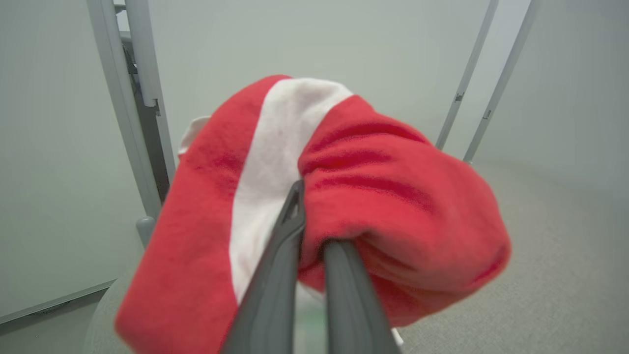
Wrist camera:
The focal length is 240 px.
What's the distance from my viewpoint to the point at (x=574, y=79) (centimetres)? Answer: 60.4 centimetres
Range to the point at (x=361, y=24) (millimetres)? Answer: 598 millimetres
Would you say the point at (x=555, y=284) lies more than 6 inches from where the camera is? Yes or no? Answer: yes
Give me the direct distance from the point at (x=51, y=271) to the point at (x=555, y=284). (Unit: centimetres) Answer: 92.6 centimetres
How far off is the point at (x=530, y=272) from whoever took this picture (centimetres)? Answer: 34.0 centimetres
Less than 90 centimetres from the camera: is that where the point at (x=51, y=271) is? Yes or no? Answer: yes
